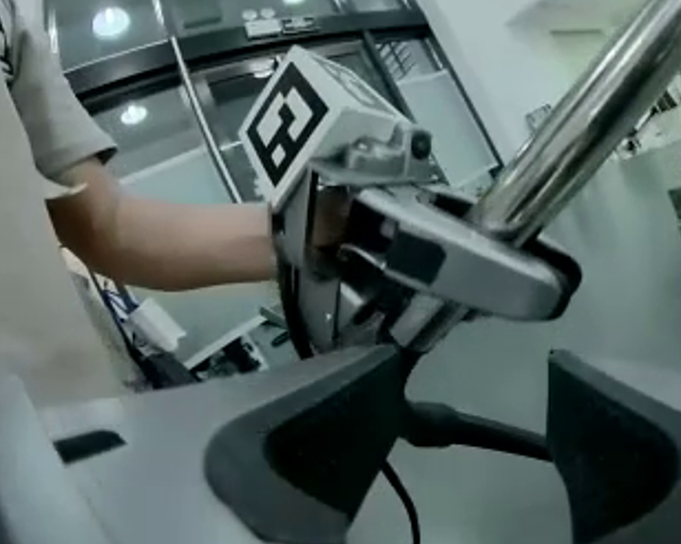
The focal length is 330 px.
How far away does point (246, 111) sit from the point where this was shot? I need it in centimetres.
255.4
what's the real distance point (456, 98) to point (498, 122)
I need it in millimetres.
575
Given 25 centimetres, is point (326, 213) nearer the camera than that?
Yes
